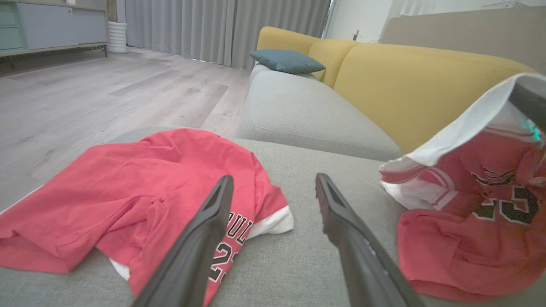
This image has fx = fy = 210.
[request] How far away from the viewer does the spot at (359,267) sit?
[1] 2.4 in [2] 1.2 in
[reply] 1
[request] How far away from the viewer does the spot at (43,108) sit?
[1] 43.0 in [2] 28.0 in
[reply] 1
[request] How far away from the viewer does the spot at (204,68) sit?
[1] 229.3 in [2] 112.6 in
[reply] 2
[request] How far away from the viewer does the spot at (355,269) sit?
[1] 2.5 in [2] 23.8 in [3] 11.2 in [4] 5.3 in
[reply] 1
